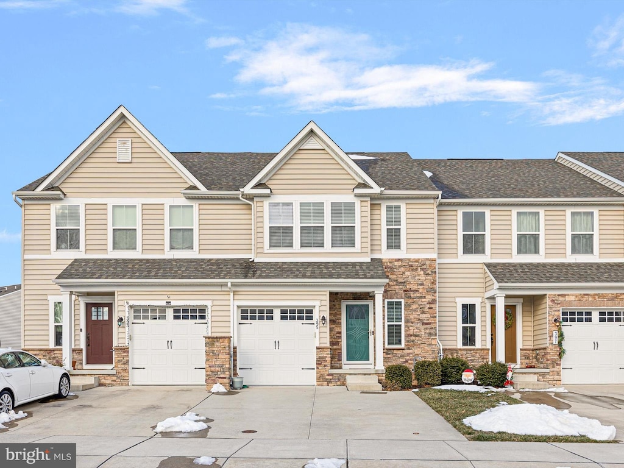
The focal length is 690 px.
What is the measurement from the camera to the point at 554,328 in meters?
22.6

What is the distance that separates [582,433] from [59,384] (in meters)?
13.1

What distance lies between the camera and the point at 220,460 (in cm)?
1117

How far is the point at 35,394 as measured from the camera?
1719 centimetres

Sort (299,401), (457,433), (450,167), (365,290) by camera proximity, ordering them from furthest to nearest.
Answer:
1. (450,167)
2. (365,290)
3. (299,401)
4. (457,433)

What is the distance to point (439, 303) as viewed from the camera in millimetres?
24016

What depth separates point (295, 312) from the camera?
2212cm

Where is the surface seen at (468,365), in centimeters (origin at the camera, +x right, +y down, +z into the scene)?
(521, 436, 2277)

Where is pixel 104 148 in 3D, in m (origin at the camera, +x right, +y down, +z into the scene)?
(-7.05, -2.89, 23.31)

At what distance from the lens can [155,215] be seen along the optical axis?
76.5ft

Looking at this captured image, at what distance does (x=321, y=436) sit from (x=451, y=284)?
11.9 meters

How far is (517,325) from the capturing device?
24.4 metres

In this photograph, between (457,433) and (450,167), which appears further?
(450,167)

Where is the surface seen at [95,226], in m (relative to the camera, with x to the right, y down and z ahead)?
(-7.33, -0.24, 23.20)

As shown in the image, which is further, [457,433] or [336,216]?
[336,216]

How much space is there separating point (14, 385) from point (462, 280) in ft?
48.6

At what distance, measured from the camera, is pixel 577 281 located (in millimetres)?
22578

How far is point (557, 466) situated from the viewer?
10844 mm

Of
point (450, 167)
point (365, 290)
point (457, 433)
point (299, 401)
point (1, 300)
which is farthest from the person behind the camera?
point (1, 300)

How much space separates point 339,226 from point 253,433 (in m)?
10.3

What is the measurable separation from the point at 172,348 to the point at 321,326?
4811 mm

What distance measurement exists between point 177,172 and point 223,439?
12208mm

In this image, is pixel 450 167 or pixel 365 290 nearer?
pixel 365 290
